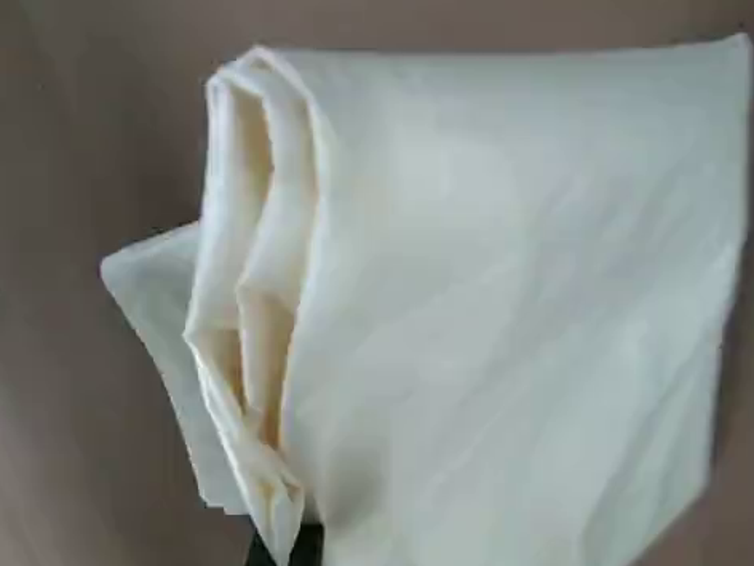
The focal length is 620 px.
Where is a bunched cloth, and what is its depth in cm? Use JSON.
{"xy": [486, 299], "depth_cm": 19.2}
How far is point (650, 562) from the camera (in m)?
0.412
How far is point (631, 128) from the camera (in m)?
0.219
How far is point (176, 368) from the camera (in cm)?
49.7
